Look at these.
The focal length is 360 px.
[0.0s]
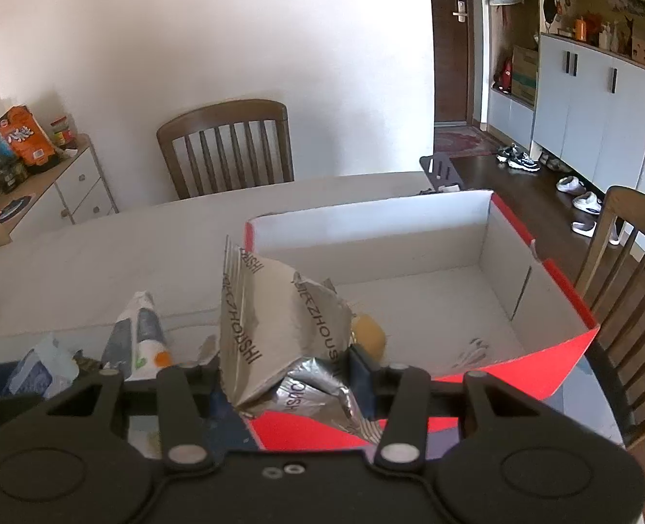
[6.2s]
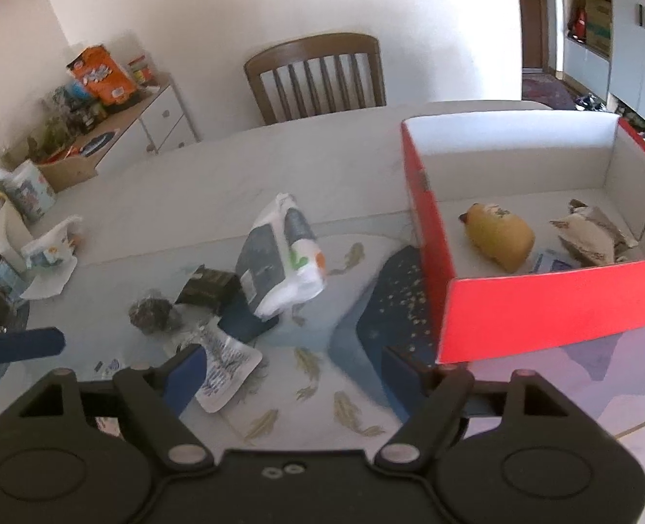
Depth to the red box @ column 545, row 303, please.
20.4 cm
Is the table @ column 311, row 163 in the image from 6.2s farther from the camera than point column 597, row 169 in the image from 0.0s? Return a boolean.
false
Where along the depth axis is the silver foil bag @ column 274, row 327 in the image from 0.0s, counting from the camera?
11.3 cm
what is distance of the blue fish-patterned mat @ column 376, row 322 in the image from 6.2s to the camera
31.5 cm
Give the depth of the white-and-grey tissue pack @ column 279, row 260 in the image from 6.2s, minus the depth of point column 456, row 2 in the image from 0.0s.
-190.0 cm
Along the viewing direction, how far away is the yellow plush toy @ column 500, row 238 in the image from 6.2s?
29.8 cm
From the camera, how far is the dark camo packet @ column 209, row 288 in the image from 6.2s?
34.4 cm
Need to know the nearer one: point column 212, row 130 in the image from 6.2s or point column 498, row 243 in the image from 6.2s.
point column 498, row 243 in the image from 6.2s
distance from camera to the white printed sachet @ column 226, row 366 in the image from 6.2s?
29.8 cm
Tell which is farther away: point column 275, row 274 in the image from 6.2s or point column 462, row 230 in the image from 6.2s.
point column 462, row 230 in the image from 6.2s
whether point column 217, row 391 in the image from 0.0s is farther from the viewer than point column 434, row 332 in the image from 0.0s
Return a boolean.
false
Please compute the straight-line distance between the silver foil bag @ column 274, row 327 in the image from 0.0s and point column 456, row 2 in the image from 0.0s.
319.6 cm
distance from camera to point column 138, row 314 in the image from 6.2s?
33.8 cm
